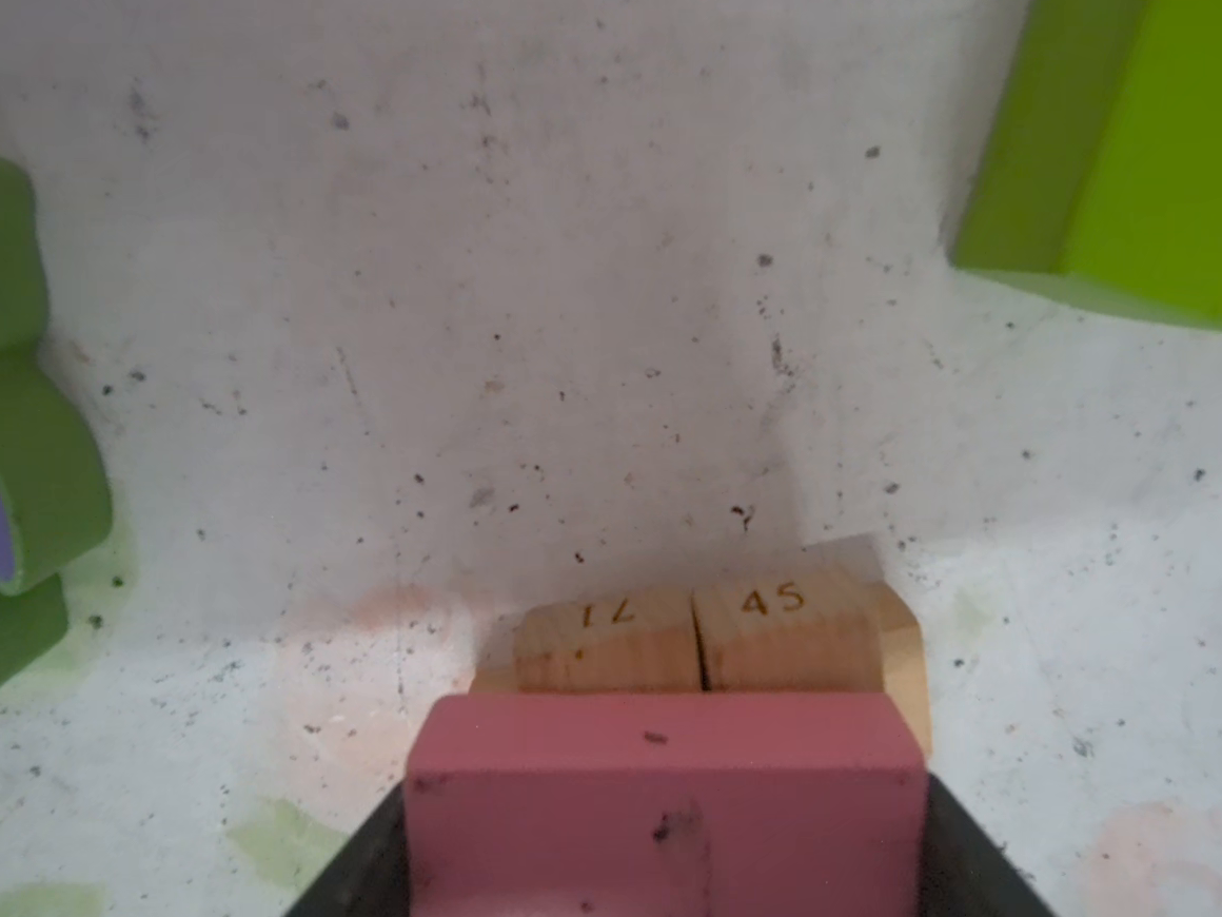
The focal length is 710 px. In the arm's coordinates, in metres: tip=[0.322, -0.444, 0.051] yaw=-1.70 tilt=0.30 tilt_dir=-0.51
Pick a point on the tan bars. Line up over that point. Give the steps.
Tan bars: pixel (704, 641)
Where the gripper would land: (664, 826)
Offset right in the image ≈ 0.006 m
Offset up in the image ≈ 0.021 m
Image right, in the arm's axes = (cos(yaw), sin(yaw)) = (cos(-1.70), sin(-1.70)) = (-0.129, -0.992)
Image up, in the arm's axes = (-sin(yaw), cos(yaw)) = (0.992, -0.129)
Move = offset right × image right + offset up × image up = 0.006 × (-0.129, -0.992) + 0.021 × (0.992, -0.129) = (0.020, -0.009) m
Goal = tip + move = (0.322, -0.444) + (0.020, -0.009) = (0.342, -0.453) m
Distance to move = √(0.020² + (-0.009)²) = 0.022 m
Lined up before moving (within 0.02 m)? 0.022 ≥ 0.02, so no
